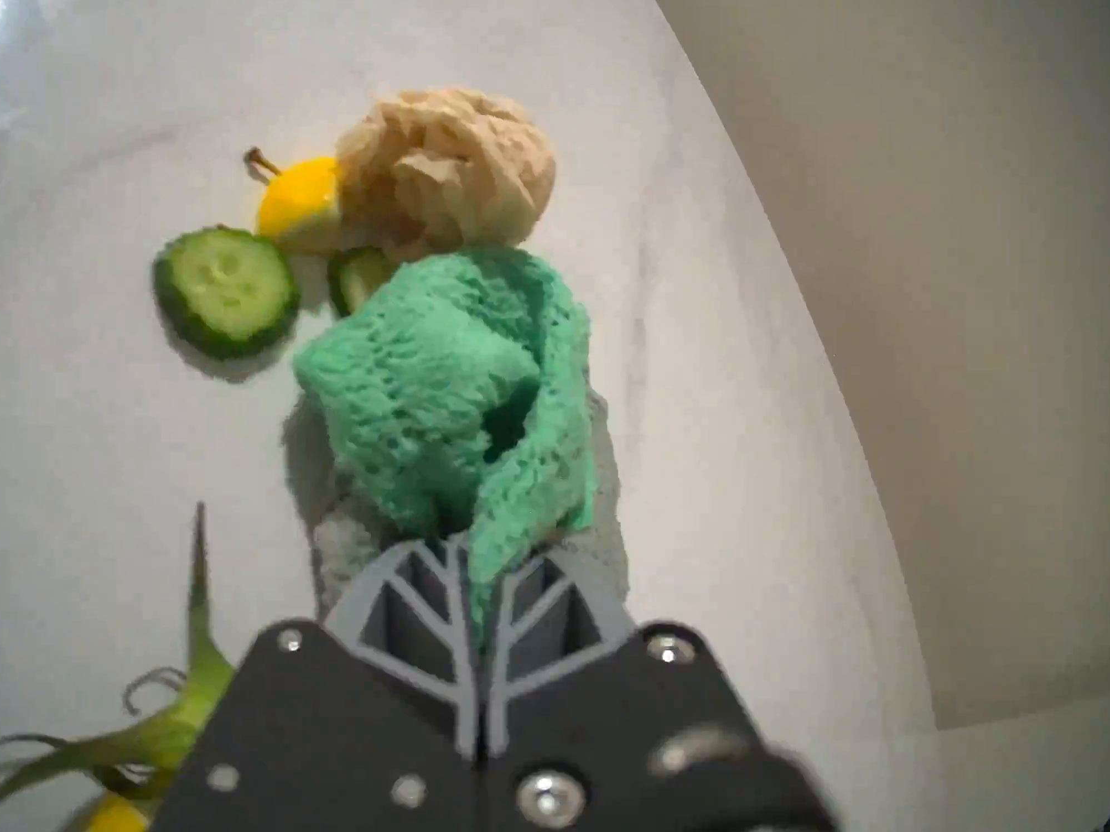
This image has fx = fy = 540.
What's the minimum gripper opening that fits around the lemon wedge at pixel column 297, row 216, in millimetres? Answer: 16 mm
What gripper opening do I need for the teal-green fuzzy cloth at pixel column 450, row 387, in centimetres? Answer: 6.1 cm
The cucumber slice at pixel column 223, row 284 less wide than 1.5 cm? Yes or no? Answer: no
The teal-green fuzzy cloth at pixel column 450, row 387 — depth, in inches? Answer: 3.9 in
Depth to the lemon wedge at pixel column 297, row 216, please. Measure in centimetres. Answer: 11.0 cm
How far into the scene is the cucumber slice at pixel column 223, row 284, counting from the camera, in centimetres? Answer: 9.6 cm
